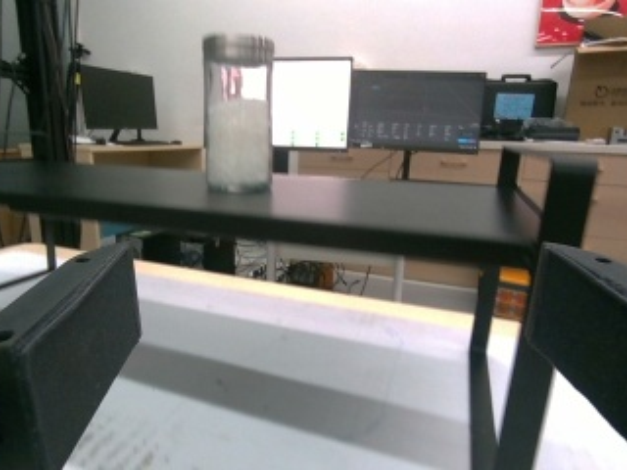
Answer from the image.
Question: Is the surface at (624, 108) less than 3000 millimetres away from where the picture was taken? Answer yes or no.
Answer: Yes.

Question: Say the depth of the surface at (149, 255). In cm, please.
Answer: The camera is 213.8 centimetres from the surface at (149, 255).

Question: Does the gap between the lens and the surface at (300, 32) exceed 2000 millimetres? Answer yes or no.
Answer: Yes.

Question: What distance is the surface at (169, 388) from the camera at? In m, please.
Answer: Estimated at 0.296 metres.

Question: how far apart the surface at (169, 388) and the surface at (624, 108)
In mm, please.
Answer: approx 2811 millimetres

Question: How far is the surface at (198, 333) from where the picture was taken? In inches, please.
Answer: Depth: 15.0 inches.

